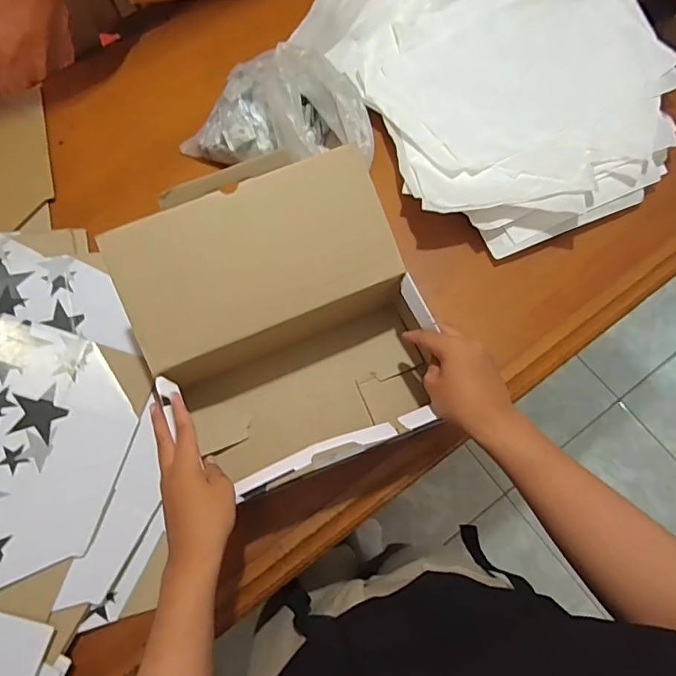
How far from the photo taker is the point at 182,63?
2.488 ft

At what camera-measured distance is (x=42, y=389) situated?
0.53m

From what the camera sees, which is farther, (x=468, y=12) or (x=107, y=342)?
(x=468, y=12)

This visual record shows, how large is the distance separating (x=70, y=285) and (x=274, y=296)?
0.941 feet

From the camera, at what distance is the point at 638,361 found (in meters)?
1.36

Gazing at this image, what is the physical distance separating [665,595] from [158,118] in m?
0.81

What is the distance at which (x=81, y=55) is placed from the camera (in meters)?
0.75

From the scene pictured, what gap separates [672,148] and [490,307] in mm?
324

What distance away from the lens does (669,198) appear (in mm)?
655

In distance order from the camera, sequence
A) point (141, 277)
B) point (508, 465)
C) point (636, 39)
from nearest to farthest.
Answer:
point (508, 465) → point (141, 277) → point (636, 39)

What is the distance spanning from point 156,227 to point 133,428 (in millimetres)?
232

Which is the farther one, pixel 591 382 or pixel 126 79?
pixel 591 382

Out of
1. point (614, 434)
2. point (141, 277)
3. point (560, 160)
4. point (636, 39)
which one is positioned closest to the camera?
point (141, 277)

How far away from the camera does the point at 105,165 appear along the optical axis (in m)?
0.70

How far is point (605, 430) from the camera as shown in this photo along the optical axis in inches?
52.87

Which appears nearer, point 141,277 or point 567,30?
point 141,277

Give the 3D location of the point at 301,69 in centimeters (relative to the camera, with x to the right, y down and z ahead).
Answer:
(-4.4, -31.4, 56.3)

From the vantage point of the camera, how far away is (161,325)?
47.7cm

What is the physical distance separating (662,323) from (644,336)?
0.07 meters

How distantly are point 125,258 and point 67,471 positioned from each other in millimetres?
245

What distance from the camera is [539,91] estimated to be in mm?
696

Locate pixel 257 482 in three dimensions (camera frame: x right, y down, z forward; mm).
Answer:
(-77, 135, 461)

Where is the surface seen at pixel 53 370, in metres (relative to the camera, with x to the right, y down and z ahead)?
(-0.323, 0.036, 0.540)
